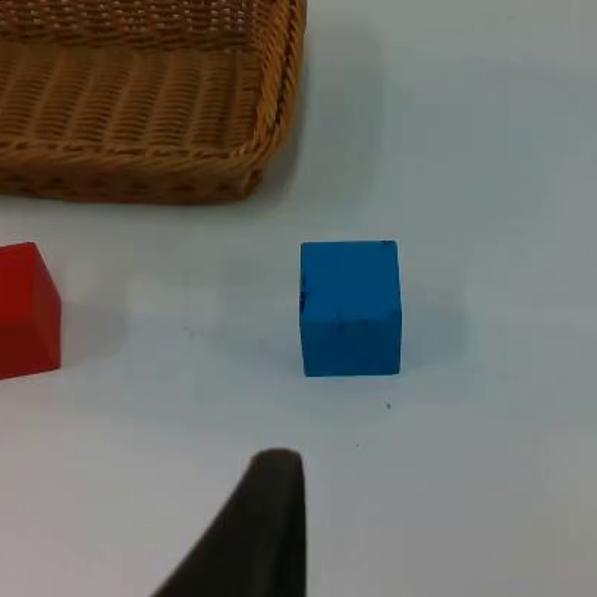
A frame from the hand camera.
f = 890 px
- Estimate the actual length of the blue cube.
- 2.7in
- Width across the blue cube, please.
- 1.9in
- Of the two, the blue cube and the basket, which is closest to the camera?
- The blue cube
